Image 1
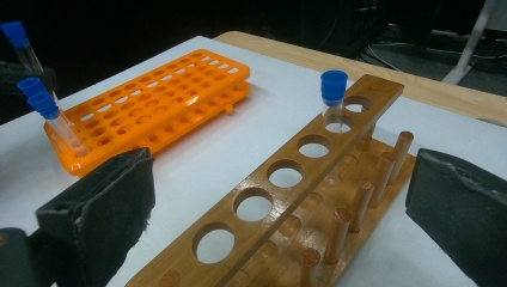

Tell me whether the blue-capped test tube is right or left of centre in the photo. left
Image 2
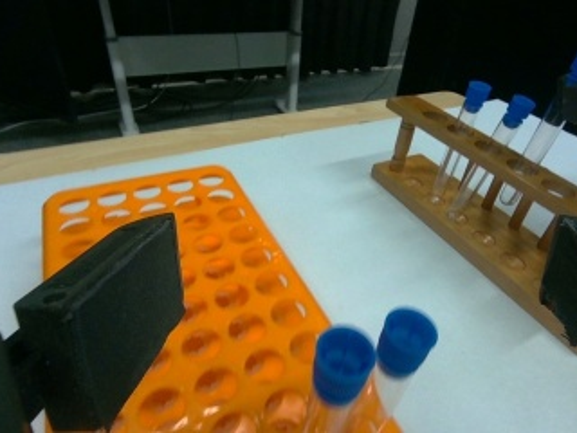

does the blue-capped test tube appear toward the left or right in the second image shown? right
